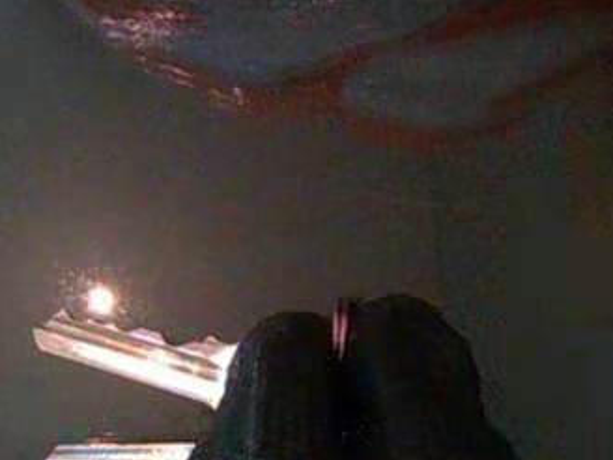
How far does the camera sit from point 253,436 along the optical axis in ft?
0.218

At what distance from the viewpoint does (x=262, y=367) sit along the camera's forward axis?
7.6 cm

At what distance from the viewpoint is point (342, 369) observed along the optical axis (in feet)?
0.280

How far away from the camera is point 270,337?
83 mm

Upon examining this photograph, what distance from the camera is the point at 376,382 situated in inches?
3.07

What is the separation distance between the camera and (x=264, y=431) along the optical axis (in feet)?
0.219
